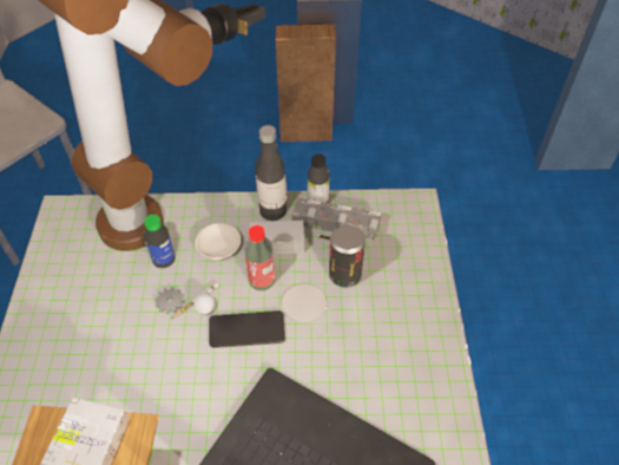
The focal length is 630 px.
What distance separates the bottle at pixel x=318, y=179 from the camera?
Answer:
1.30 meters
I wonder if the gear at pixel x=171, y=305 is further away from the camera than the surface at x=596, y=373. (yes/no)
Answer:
no
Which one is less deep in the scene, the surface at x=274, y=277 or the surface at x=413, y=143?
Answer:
the surface at x=274, y=277
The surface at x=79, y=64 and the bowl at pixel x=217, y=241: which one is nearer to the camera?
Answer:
the surface at x=79, y=64
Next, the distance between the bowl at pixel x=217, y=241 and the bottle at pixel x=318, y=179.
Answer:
0.25 meters
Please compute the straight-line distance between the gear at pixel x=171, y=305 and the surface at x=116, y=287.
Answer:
0.13 meters
